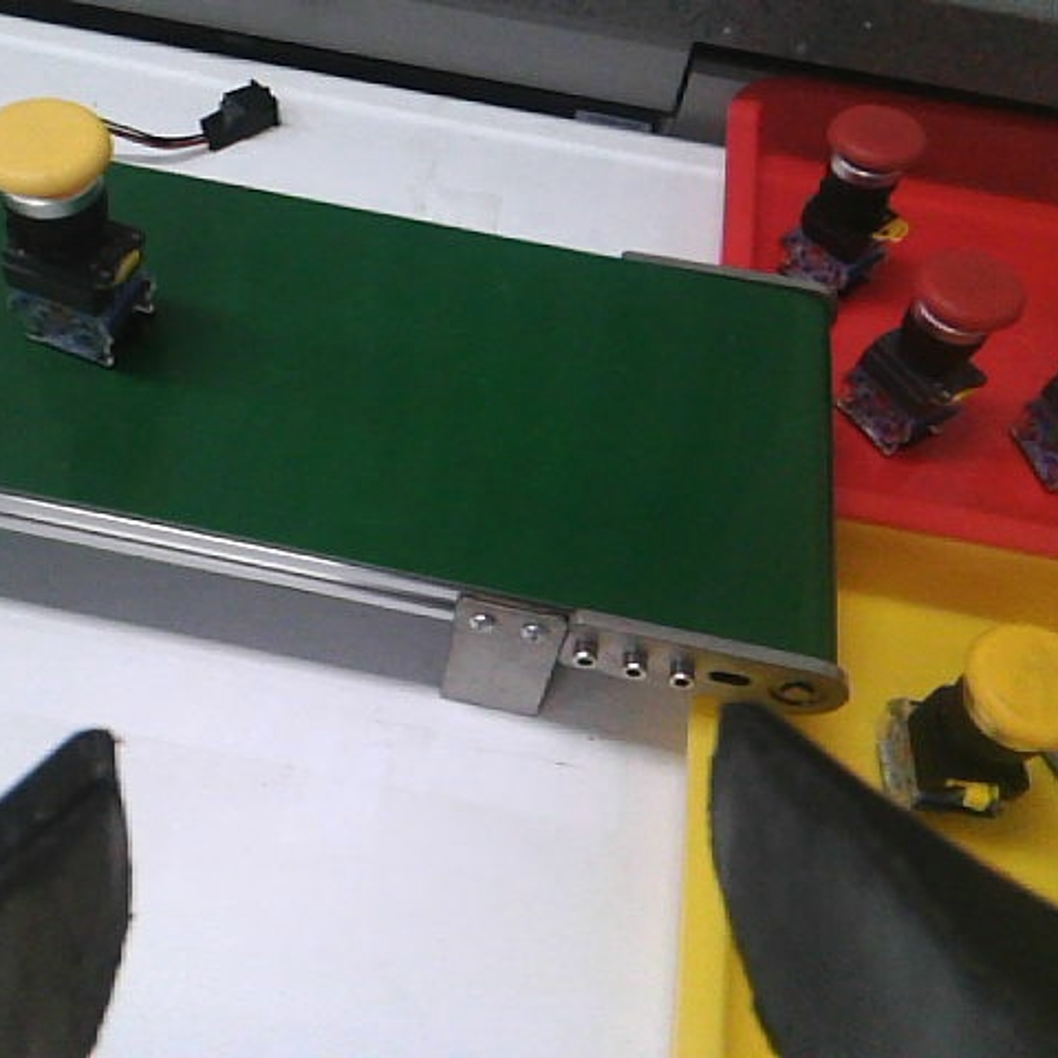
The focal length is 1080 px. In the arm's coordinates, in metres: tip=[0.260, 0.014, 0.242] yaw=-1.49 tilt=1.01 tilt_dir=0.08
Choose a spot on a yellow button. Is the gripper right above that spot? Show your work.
Yellow button: at (40, 148)
Where the gripper would land: below the picture
Offset right in the picture ~ -0.102 m
Offset up in the picture ~ 0.221 m
Picture right, in the arm's axes = (cos(yaw), sin(yaw)) = (cos(-1.49), sin(-1.49)) = (0.081, -0.997)
Picture up, in the arm's axes = (-sin(yaw), cos(yaw)) = (0.997, 0.081)
Move = offset right * picture right + offset up * picture up = -0.102 * (0.081, -0.997) + 0.221 * (0.997, 0.081) = (0.212, 0.120) m
Target = tip + move = (0.260, 0.014) + (0.212, 0.120) = (0.472, 0.134) m
Distance to move = sqrt(0.212**2 + 0.120**2) = 0.244 m
Lined up (within 0.02 m)? 0.244 >= 0.02, so no
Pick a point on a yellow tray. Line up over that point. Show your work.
Yellow tray: at (915, 594)
Where the gripper would land: below the picture
Offset right in the picture ~ 0.179 m
Offset up in the picture ~ 0.163 m
Picture right, in the arm's axes = (cos(yaw), sin(yaw)) = (cos(-1.49), sin(-1.49)) = (0.081, -0.997)
Picture up, in the arm's axes = (-sin(yaw), cos(yaw)) = (0.997, 0.081)
Move = offset right * picture right + offset up * picture up = 0.179 * (0.081, -0.997) + 0.163 * (0.997, 0.081) = (0.177, -0.165) m
Target = tip + move = (0.260, 0.014) + (0.177, -0.165) = (0.437, -0.151) m
Distance to move = sqrt(0.177**2 + (-0.165)**2) = 0.242 m
Lined up to begin with (within 0.02 m)? 0.242 >= 0.02, so no
